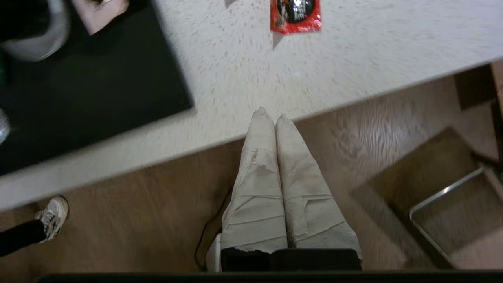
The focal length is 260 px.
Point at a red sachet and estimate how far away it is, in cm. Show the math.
Pixel: (296, 18)
Edge pixels: (270, 16), (320, 16)
Size in pixels = 320 − 270 = 50 px
Actual size ≈ 5.4 cm
Distance from the camera = focal length × actual size / size in pixels = 260 × 5.4 / 50 = 28.1 cm
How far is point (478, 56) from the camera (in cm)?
25.4
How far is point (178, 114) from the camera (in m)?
0.329
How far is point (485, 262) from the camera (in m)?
1.102
